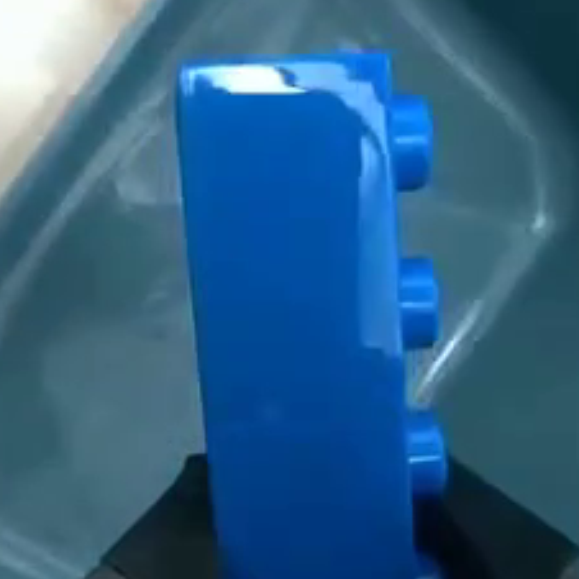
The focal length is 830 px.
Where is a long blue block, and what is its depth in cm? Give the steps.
Location: (283, 377)
Edges: (200, 393), (402, 380)
Apparent size = √((402 - 200)² + (393 - 380)²) = 202 px
Physical size ≈ 1.9 cm
Distance = focal length × physical size / apparent size = 830 × 1.9 / 202 = 7.8 cm
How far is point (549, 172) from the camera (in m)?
0.227
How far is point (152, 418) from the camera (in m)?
0.216
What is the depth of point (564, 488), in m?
0.194
